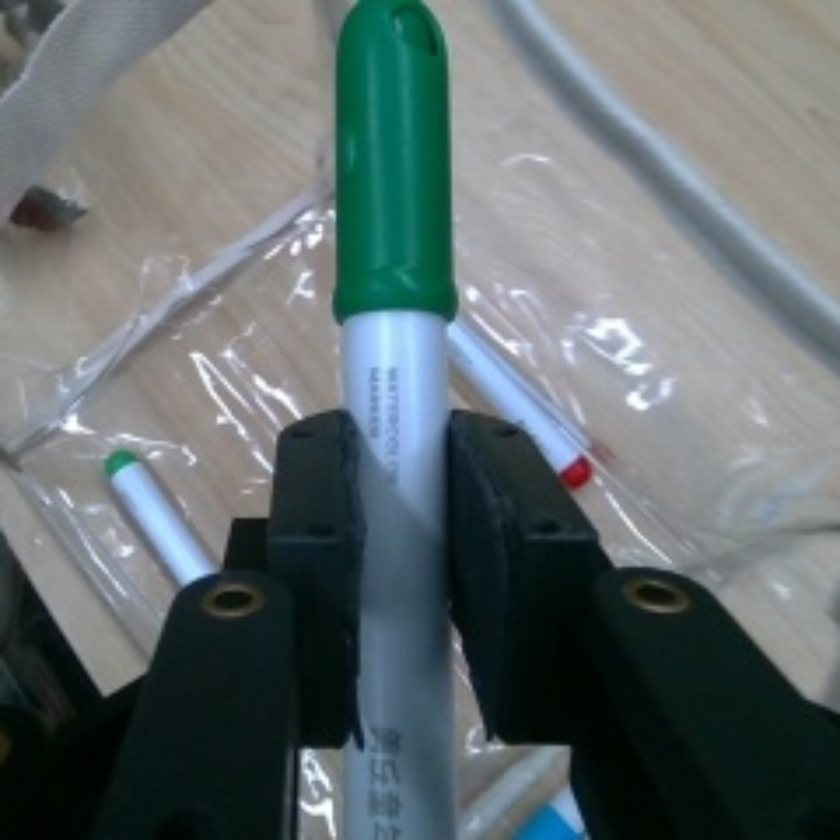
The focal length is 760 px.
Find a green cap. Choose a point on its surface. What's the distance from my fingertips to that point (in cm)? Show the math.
Where the fingertips would meet: pixel (391, 464), depth ≈ 11.2 cm
Green cap: pixel (390, 43), depth ≈ 11.6 cm
Ahead = object depth − fingertip depth = 11.6 − 11.2 = 0.4 cm
Right of the fingertips ≈ 0.0 cm
Down from the fingertips ≈ -6.4 cm
Straight-line distance = √(ahead² + right² + down²) = √(0.4² + 0.0² + (-6.4)²) = 6.4 cm
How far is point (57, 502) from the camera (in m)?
0.323
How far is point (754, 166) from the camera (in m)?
0.354
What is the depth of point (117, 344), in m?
0.340
